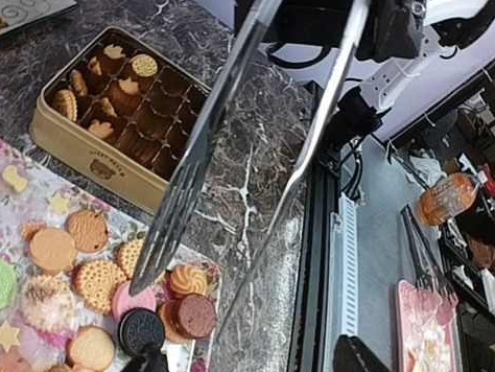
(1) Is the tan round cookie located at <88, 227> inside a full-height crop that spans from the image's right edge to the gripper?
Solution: No
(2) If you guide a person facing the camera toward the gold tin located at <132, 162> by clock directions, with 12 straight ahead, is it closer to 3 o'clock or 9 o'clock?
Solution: 3 o'clock
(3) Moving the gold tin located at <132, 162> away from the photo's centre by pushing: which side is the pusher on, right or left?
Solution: Right
